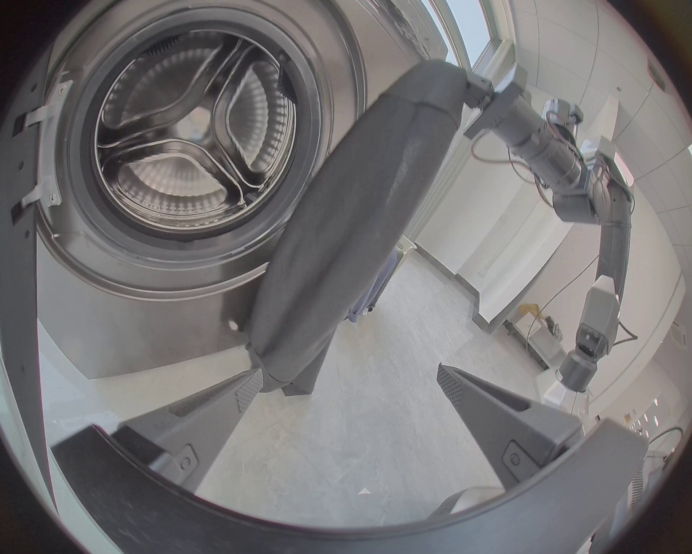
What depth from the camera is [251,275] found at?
1.056 feet

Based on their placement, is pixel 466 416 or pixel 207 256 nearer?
pixel 466 416

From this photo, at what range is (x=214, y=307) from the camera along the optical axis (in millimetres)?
308

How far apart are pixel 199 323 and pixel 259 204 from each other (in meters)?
0.26

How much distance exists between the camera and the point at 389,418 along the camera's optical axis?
488 mm

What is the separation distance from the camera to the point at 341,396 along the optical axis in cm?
49.1

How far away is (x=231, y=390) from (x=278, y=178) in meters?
0.33

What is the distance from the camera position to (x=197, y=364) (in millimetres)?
360

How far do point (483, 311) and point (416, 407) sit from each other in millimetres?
1342

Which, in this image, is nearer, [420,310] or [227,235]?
[227,235]

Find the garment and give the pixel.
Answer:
[354, 215]

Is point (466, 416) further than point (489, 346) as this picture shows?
No

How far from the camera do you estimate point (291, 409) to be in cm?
39.9

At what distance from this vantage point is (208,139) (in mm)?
313

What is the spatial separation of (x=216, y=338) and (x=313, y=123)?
1.503 ft

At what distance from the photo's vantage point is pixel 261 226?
276 mm

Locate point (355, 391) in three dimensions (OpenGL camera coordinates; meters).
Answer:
(0.033, -0.357, -0.523)

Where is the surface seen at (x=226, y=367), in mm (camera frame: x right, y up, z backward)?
(-303, -233, -400)
